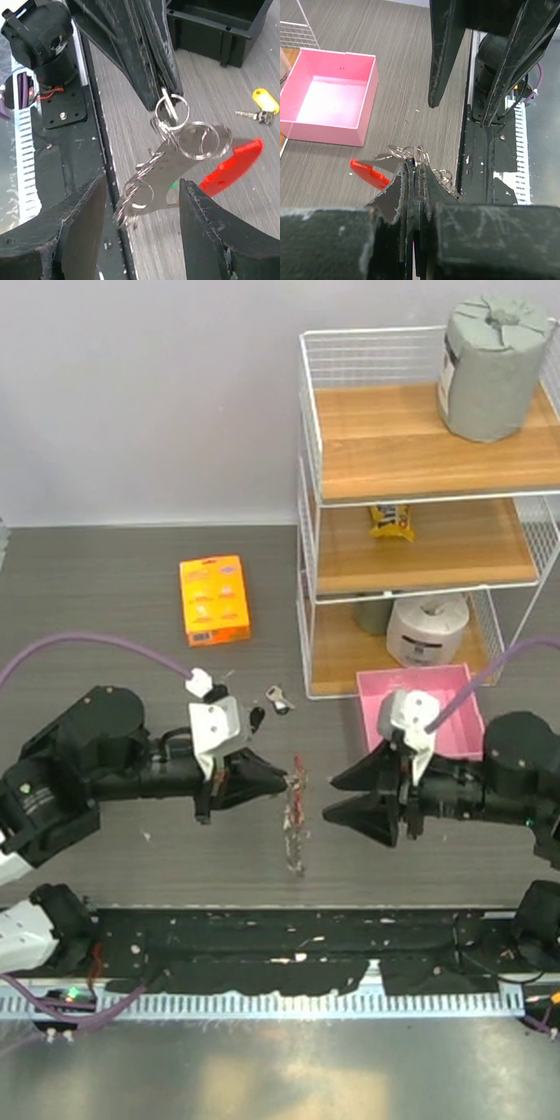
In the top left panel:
Q1. what's the forward distance to the keys at pixel (x=161, y=172) from the fingertips along the gripper's axis
No need to be exact.
A1. The axial distance from the jaws to the keys at pixel (x=161, y=172) is 4cm.

